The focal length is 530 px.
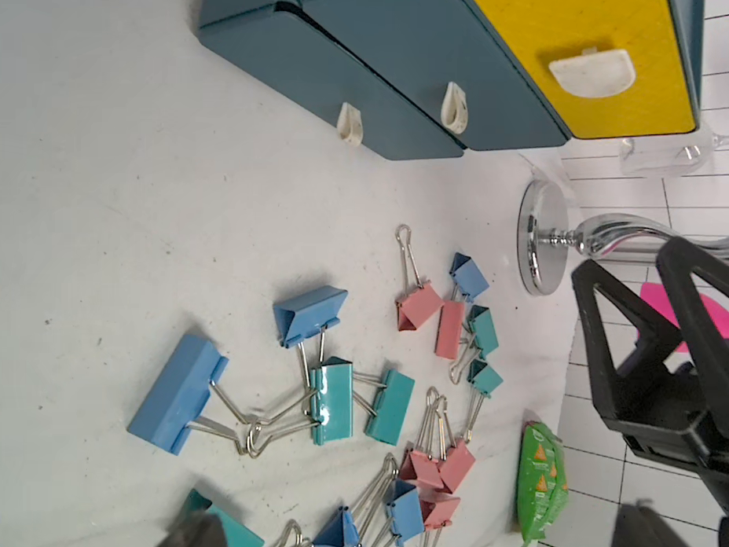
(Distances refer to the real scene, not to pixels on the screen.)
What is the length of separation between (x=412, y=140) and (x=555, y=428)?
617mm

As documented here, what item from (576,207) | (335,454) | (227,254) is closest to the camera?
(227,254)

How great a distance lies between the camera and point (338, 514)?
407 millimetres

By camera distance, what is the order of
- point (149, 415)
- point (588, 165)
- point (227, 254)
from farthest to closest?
point (588, 165), point (227, 254), point (149, 415)

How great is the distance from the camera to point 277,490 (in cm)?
36.0

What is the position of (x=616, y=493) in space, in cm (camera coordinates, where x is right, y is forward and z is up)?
(39.3, 82.1, -31.6)

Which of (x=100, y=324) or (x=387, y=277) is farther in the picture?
(x=387, y=277)

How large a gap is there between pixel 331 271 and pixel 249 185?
9.5cm

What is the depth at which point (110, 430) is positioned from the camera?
0.880 feet

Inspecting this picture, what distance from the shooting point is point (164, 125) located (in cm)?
27.5

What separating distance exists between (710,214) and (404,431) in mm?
666

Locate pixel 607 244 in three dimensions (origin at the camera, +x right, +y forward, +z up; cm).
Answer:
(31.4, 65.7, 3.6)

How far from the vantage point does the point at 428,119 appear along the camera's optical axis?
32.9 cm

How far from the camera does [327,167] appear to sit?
37.6cm

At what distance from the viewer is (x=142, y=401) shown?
0.28 m

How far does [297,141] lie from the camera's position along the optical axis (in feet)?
1.15

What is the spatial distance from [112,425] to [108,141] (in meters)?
0.13

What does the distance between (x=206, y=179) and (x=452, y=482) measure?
14.78 inches

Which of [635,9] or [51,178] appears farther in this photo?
[51,178]

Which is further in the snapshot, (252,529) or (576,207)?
(576,207)

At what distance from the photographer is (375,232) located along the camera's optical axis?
42.7 centimetres

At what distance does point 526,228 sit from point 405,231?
10.61 inches

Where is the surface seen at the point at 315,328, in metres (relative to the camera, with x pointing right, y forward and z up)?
(-0.031, 0.365, -0.033)
